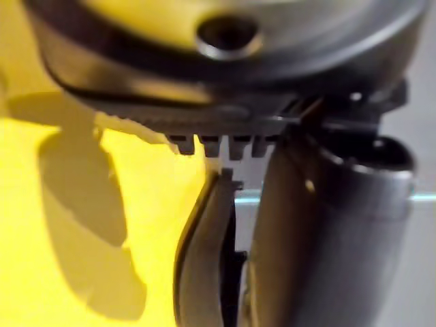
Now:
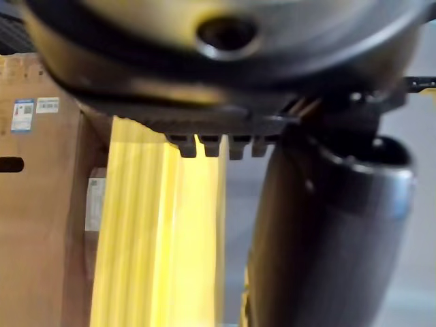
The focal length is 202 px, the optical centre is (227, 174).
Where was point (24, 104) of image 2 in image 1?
out of view
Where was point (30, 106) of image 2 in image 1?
out of view
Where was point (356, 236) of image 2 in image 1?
on the gripper
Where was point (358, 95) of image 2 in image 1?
on the gripper
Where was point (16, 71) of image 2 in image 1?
out of view
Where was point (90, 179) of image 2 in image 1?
out of view
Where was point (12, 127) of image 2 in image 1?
out of view
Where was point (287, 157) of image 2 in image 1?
on the gripper
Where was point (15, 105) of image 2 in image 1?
out of view
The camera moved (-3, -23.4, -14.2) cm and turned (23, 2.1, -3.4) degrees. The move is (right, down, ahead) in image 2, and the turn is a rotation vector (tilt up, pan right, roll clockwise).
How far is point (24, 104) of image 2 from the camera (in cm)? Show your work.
Same point in image 1: out of view, so can't triangulate
Estimated depth ≈ 38.1 cm
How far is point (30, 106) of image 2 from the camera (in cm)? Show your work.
Same point in image 1: out of view, so can't triangulate
Estimated depth ≈ 38.0 cm
